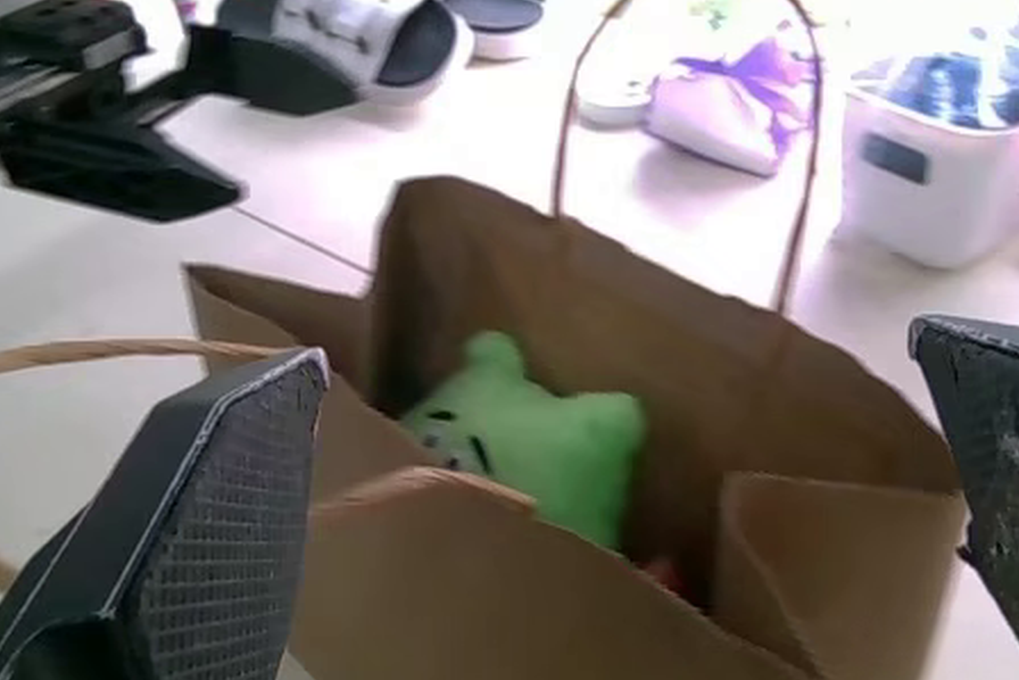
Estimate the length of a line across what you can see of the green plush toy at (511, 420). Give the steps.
True size ≈ 6.5 cm
Edges: (442, 386), (628, 477)
Apparent size = √((628 - 442)² + (477 - 386)²) = 207 px
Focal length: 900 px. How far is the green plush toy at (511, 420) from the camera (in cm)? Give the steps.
Distance from the camera = focal length · true size / apparent size = 900 · 6.5 / 207 = 28.3 cm
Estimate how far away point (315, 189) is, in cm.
57.2
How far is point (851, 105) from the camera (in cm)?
45.7
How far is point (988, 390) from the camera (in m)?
0.09
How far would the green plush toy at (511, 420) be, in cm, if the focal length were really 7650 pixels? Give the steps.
Distance from the camera = focal length · true size / apparent size = 7650 · 6.5 / 207 = 240.2 cm
